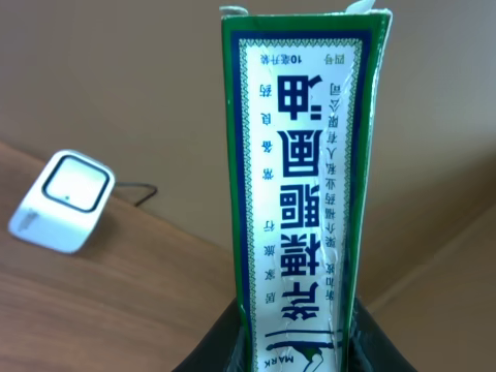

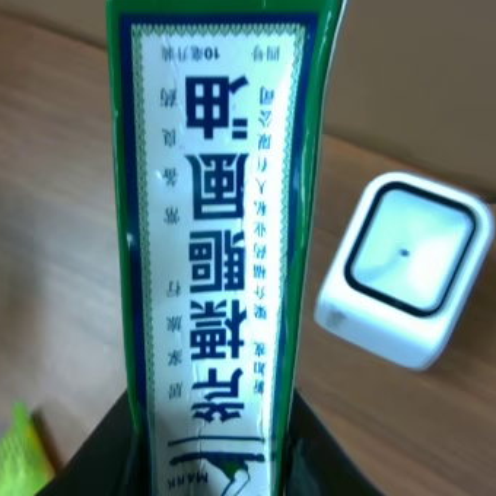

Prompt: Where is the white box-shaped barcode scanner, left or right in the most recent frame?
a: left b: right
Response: b

